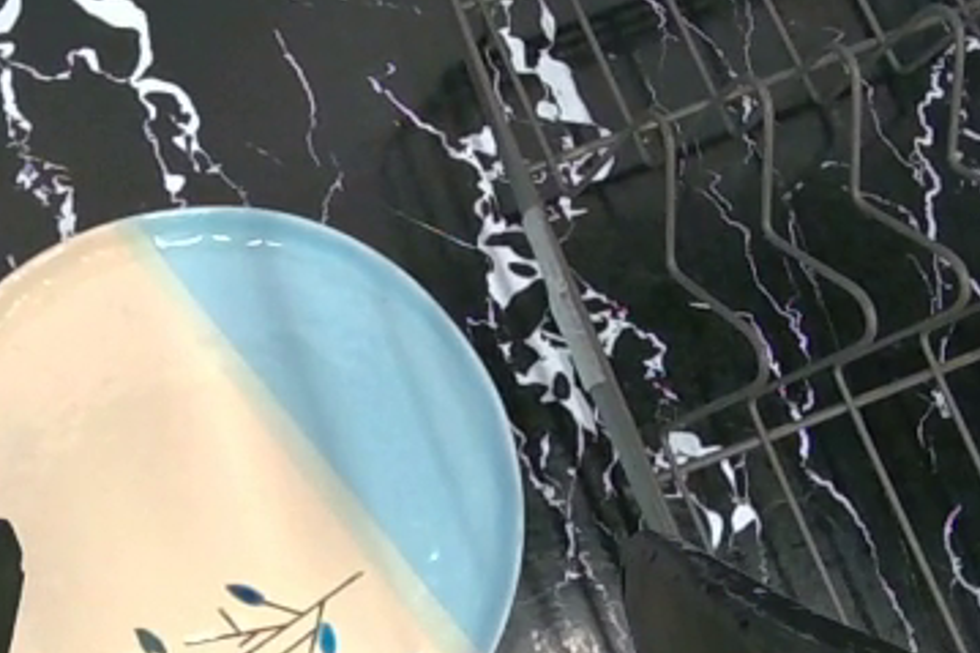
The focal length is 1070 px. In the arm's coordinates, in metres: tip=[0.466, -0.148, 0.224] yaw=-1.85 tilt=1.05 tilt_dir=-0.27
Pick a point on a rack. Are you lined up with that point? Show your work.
Rack: at (831, 34)
Going straight down, the gripper lands at: (342, 590)
Offset right in the picture ≈ 0.174 m
Offset up in the picture ≈ 0.198 m
Picture right, in the arm's axes = (cos(yaw), sin(yaw)) = (cos(-1.85), sin(-1.85)) = (-0.276, -0.961)
Picture up, in the arm's axes = (-sin(yaw), cos(yaw)) = (0.961, -0.276)
Move = offset right · picture right + offset up · picture up = 0.174 · (-0.276, -0.961) + 0.198 · (0.961, -0.276) = (0.142, -0.222) m
Goal = tip + move = (0.466, -0.148) + (0.142, -0.222) = (0.608, -0.370) m
Length of the move = √(0.142² + (-0.222)²) = 0.264 m
Lined up (within 0.02 m)? 0.264 ≥ 0.02, so no
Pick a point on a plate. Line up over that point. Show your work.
Plate: at (236, 435)
Going straight down, the gripper lands at: (342, 590)
Offset right in the picture ≈ -0.036 m
Offset up in the picture ≈ 0.051 m
Picture right, in the arm's axes = (cos(yaw), sin(yaw)) = (cos(-1.85), sin(-1.85)) = (-0.276, -0.961)
Picture up, in the arm's axes = (-sin(yaw), cos(yaw)) = (0.961, -0.276)
Move = offset right · picture right + offset up · picture up = -0.036 · (-0.276, -0.961) + 0.051 · (0.961, -0.276) = (0.059, 0.021) m
Goal = tip + move = (0.466, -0.148) + (0.059, 0.021) = (0.525, -0.127) m
Length of the move = √(0.059² + 0.021²) = 0.063 m
Lined up to begin with (within 0.02 m)? 0.063 ≥ 0.02, so no
